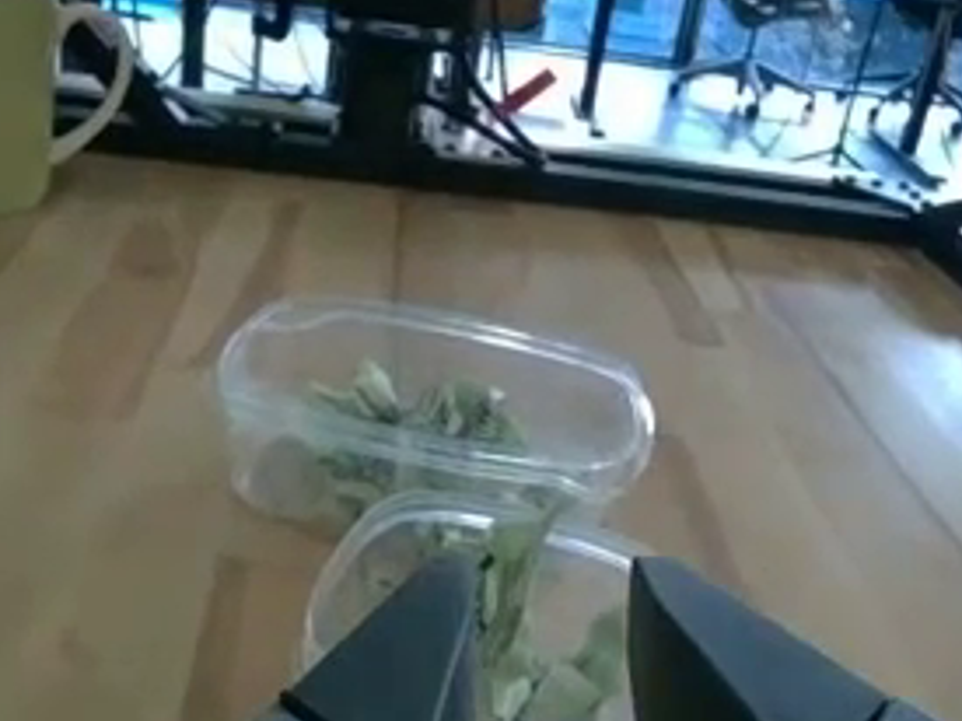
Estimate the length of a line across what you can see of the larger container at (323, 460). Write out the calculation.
Physical size ≈ 14.1 cm
Edges: (225, 413), (652, 413)
Size in the image = 652 - 225 = 427 px
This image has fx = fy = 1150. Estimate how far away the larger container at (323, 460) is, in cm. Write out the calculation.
Distance = focal length * physical size / size in the image = 1150 * 14.1 / 427 = 38.0 cm
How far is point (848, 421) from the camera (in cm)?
51.1
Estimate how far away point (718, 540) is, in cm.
41.0
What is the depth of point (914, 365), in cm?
58.0
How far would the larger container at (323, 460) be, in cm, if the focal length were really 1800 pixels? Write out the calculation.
Distance = focal length * physical size / size in the image = 1800 * 14.1 / 427 = 59.4 cm
